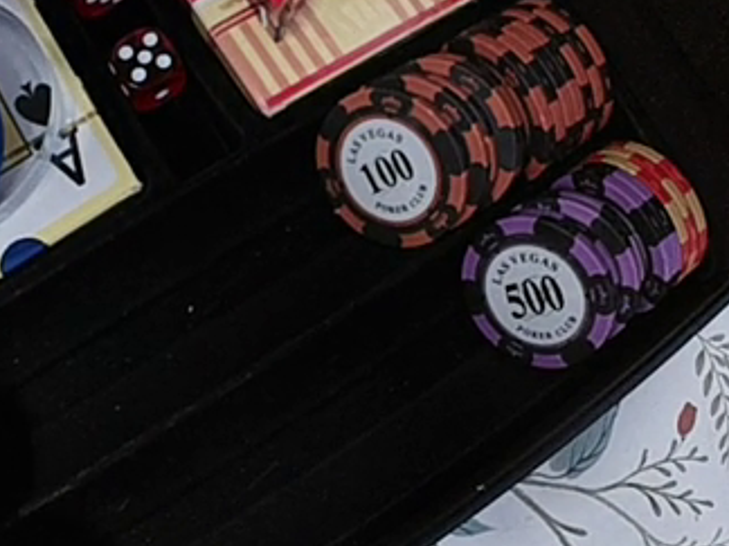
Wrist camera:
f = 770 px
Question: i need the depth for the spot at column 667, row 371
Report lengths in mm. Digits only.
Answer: 212

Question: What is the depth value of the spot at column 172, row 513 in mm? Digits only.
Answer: 177

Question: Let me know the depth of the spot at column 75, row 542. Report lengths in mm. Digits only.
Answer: 167

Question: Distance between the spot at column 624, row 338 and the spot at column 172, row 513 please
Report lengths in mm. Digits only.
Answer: 118

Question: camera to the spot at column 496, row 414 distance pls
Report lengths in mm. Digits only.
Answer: 181

